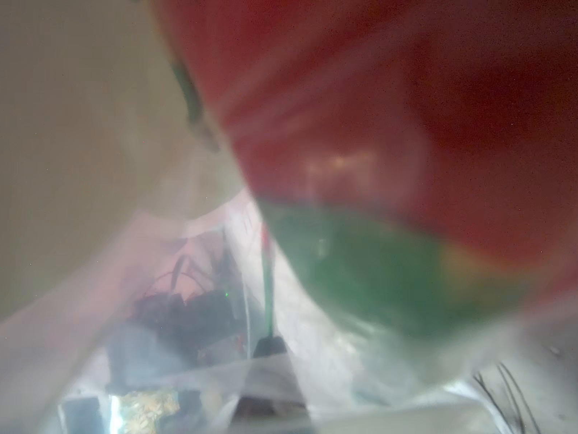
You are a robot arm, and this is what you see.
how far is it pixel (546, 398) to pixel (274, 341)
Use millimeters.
90 millimeters
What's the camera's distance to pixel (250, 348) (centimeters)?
18 centimeters
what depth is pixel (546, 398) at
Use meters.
0.09 meters
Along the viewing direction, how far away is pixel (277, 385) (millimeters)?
74 millimeters
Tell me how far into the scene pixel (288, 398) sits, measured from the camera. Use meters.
0.07 meters
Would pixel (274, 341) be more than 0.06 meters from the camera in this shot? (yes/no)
yes
